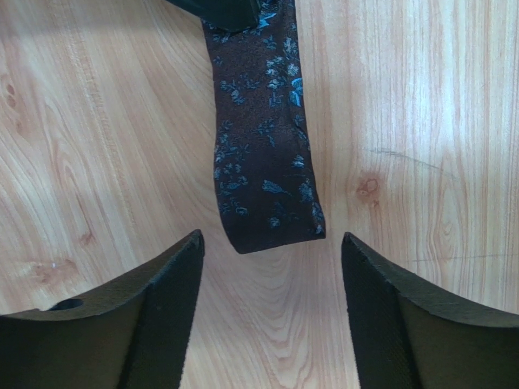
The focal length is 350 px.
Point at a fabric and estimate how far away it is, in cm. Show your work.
Pixel: (271, 211)
Edge pixels: (245, 30), (275, 246)
Size in pixels = sqrt((275 - 245)^2 + (246 - 30)^2) = 218 px
Real size ≈ 8.0 cm
Depth = focal length * real size / size in pixels = 350 * 8.0 / 218 = 12.8 cm
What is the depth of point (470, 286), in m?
0.17
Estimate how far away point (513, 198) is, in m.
0.16
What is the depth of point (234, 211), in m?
0.12
